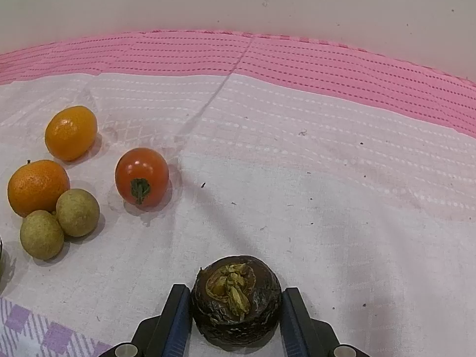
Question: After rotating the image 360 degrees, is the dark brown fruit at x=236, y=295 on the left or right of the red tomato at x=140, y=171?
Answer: right

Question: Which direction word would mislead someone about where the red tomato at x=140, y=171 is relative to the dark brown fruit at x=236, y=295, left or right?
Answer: right

